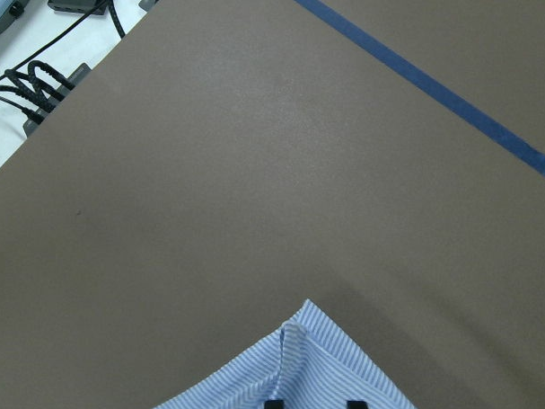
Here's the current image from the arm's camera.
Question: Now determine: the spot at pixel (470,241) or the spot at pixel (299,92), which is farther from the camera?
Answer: The spot at pixel (299,92)

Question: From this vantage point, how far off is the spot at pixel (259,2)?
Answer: 29.5 cm

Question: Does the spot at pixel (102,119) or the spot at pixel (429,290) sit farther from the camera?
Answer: The spot at pixel (102,119)

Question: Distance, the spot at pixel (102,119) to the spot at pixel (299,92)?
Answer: 14.5 cm

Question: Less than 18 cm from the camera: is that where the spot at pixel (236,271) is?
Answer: Nope

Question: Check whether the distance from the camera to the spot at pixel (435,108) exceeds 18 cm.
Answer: Yep

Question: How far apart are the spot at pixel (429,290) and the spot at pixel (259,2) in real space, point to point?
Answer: 22.5 cm

